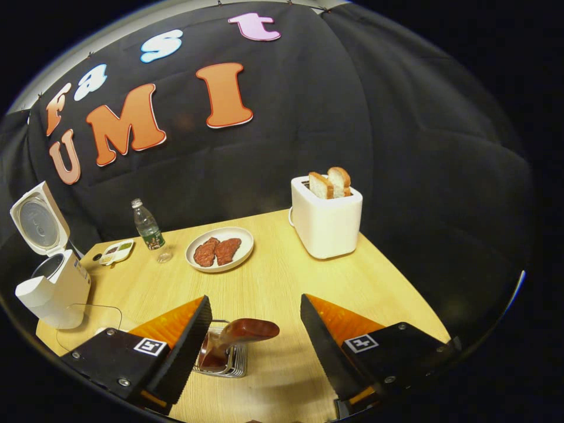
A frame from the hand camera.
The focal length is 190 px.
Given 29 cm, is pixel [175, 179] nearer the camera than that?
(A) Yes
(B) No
B
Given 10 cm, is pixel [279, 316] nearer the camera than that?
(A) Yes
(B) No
B
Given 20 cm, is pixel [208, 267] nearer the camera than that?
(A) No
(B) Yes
A
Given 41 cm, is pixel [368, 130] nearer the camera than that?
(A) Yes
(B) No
B
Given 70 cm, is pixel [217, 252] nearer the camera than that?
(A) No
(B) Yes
B
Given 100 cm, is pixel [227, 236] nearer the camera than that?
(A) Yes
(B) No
A
